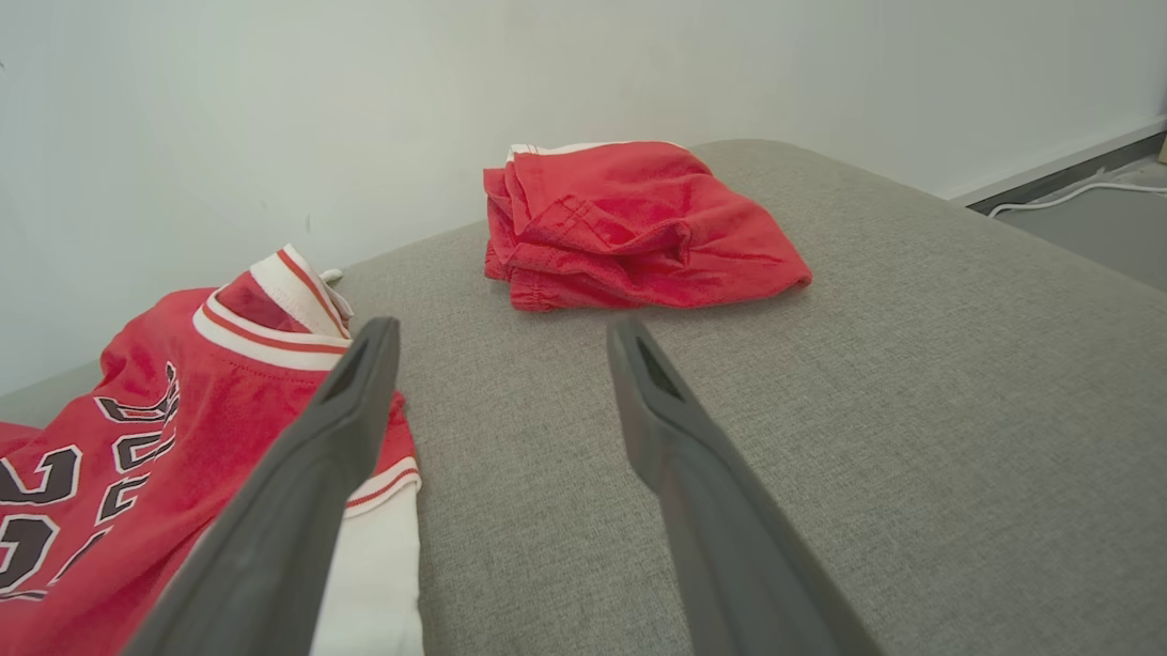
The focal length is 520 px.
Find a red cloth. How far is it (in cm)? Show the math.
Position in the image: (623, 232)
Endpoints: (490, 228), (774, 221)
Size in the image = sqrt((774 - 490)^2 + (228 - 221)^2) = 284 px
Real size ≈ 15.0 cm
Depth = focal length * real size / size in the image = 520 * 15.0 / 284 = 27.5 cm
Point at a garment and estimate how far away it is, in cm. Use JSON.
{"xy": [11, 563], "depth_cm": 21.2}
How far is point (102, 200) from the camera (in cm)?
50.3
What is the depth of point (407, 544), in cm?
17.6
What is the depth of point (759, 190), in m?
0.357
